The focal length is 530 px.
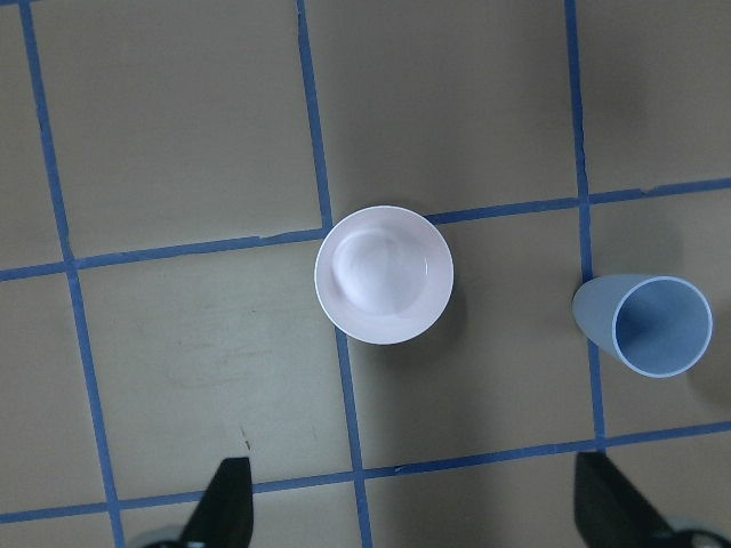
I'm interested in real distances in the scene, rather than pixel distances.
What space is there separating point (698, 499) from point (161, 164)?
614mm

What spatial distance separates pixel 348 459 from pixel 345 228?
8.88 inches

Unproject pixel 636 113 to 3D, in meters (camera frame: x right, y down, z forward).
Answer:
(0.246, -0.149, 0.485)

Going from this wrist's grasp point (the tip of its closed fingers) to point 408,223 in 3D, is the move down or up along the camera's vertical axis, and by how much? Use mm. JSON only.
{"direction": "up", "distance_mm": 104}

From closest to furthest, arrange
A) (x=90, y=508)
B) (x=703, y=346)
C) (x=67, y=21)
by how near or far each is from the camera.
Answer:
(x=703, y=346) → (x=67, y=21) → (x=90, y=508)

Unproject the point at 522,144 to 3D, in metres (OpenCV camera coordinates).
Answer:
(0.141, -0.121, 0.486)

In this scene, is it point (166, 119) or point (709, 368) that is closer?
point (166, 119)

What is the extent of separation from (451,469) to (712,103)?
422 mm

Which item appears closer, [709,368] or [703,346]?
[703,346]

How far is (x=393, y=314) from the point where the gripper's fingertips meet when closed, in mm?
335

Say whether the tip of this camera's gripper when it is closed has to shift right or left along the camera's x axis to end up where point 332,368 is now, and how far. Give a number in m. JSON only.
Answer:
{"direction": "left", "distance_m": 0.046}

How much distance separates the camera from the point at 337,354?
503mm

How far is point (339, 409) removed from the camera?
509mm

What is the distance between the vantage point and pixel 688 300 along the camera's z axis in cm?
41.7

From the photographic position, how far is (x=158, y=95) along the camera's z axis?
47.2cm

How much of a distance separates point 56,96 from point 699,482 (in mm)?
713

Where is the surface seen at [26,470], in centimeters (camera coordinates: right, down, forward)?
(-32.8, 18.7, 50.7)

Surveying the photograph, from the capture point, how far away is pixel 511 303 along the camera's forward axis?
0.502m

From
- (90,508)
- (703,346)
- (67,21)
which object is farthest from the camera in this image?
(90,508)

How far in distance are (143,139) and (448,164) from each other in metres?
0.276

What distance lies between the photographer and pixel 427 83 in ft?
1.567

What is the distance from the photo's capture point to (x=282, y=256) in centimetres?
49.1

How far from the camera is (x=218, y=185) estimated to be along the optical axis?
0.482 metres

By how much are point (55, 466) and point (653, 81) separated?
2.191 ft

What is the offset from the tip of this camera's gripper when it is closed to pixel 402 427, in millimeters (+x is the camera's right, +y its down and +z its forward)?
(20, 89, 352)

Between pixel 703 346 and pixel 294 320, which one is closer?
pixel 703 346

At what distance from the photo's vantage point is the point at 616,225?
497mm
